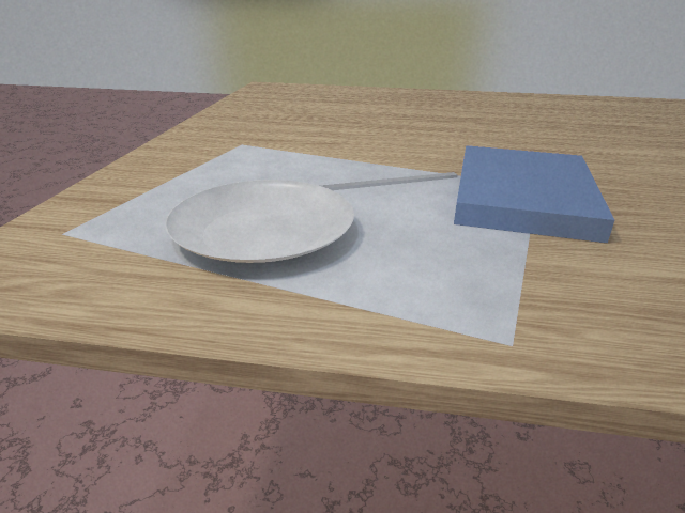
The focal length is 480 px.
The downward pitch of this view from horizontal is 30 deg.
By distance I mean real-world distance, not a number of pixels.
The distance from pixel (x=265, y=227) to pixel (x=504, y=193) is 270 millimeters.
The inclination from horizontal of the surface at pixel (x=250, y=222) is 0 deg.
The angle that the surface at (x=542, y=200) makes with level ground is 0 deg.
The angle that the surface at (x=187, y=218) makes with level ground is 30 deg.
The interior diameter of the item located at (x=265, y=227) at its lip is 190 millimeters.
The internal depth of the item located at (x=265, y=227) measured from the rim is 20 millimeters.
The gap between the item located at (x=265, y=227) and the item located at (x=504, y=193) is 113 millimeters.
